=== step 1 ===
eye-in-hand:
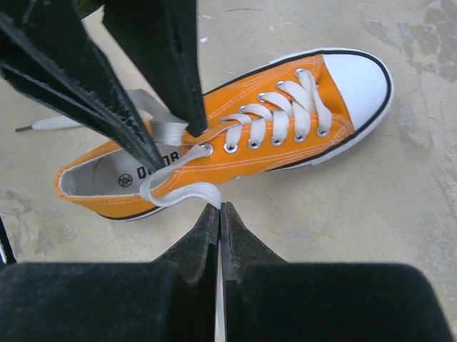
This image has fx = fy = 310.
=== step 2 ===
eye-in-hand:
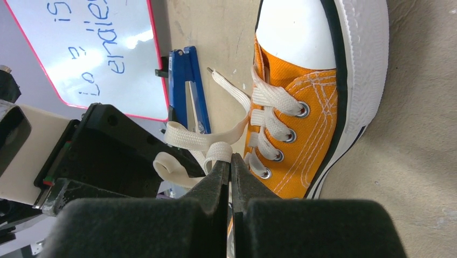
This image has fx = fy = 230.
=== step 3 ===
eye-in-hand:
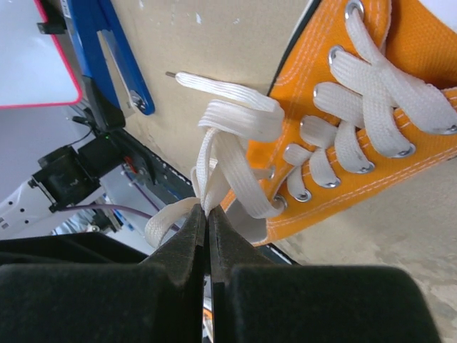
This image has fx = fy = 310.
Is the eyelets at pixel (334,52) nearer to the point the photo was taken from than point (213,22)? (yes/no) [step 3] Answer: yes
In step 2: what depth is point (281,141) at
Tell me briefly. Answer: The depth is 0.132 meters.
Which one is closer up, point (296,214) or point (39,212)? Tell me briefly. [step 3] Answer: Closer: point (296,214)
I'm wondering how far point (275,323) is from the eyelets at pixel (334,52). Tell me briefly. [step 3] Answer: Looks like 0.111 meters.
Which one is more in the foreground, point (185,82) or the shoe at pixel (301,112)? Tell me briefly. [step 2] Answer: Looks like the shoe at pixel (301,112).
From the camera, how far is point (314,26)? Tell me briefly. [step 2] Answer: Point (314,26) sits about 0.097 meters away.
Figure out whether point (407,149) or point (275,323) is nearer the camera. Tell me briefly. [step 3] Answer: Point (275,323) sits closer.
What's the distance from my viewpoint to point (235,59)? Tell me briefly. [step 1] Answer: 0.273 meters, roughly.
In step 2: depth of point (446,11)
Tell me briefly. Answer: 0.092 meters.
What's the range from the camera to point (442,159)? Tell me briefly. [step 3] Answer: Roughly 0.112 meters from the viewpoint.
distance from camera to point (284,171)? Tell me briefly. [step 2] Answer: Its depth is about 0.141 meters.
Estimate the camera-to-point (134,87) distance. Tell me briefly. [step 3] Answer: Point (134,87) sits about 0.341 meters away.
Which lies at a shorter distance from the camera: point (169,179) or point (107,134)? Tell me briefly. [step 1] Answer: Point (107,134).
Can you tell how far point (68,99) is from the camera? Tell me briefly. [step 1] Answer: 0.132 meters from the camera.
